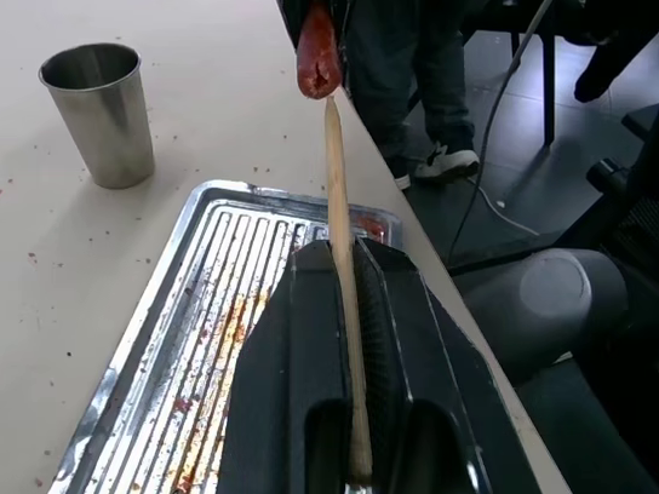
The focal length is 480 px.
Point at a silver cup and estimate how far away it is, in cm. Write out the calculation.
Position in the image: (113, 128)
Opposite edges: (78, 48), (147, 176)
Span in the image = √((147 − 78)² + (176 − 48)²) = 145 px
Physical span ≈ 9.3 cm
Distance = focal length × physical span ÷ span in the image = 480 × 9.3 ÷ 145 = 30.8 cm
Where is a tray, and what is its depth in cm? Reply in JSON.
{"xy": [145, 446], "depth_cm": 20.1}
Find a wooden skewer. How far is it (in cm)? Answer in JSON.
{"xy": [339, 231], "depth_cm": 9.9}
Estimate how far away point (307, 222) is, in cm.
29.5
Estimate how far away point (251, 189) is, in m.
0.315
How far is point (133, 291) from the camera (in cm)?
26.4
